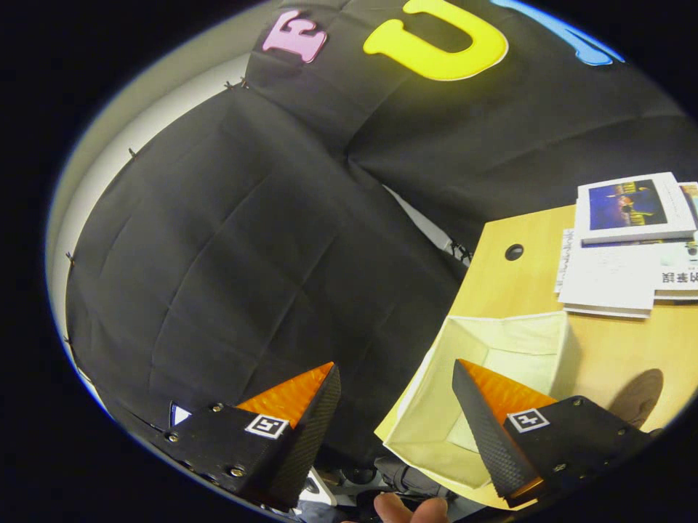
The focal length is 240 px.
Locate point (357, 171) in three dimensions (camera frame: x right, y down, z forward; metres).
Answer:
(0.022, -0.454, 0.981)

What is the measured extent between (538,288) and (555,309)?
0.080 m

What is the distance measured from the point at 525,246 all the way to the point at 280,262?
0.829 metres

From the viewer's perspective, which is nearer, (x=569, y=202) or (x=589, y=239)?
(x=589, y=239)

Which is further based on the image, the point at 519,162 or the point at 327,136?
the point at 327,136

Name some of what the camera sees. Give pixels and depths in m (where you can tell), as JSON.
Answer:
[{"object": "box", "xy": [504, 341], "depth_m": 0.324}, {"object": "table", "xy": [621, 356]}, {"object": "dark cloth wall", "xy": [250, 254], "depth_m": 0.873}]

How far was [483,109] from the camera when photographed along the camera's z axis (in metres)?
0.402

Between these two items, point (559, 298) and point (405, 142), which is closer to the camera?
point (559, 298)

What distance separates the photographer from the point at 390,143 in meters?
0.743

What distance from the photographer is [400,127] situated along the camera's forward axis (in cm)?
64.5

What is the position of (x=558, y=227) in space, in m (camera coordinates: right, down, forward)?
(0.516, -0.108, 0.423)

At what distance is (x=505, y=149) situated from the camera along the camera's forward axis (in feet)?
1.511

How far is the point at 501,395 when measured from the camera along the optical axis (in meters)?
0.076

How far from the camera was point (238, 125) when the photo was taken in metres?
0.859

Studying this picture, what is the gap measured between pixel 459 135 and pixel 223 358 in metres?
1.204

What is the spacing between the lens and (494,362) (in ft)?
1.208

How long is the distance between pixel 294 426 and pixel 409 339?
3.376 feet

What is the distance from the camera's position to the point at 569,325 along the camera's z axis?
171 millimetres
